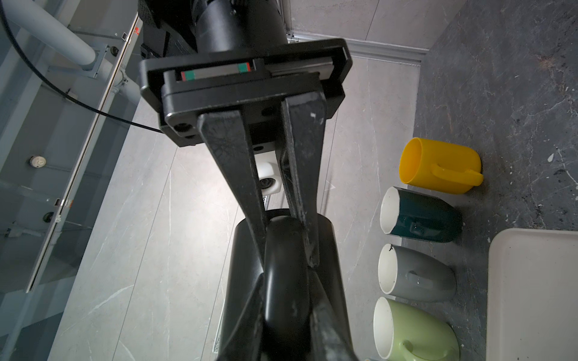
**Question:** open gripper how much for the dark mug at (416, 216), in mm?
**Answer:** 72 mm

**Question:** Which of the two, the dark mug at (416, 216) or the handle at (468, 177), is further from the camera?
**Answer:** the dark mug

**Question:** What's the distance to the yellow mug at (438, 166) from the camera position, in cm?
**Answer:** 30.9 cm

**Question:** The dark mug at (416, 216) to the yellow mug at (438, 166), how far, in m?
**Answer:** 0.084 m

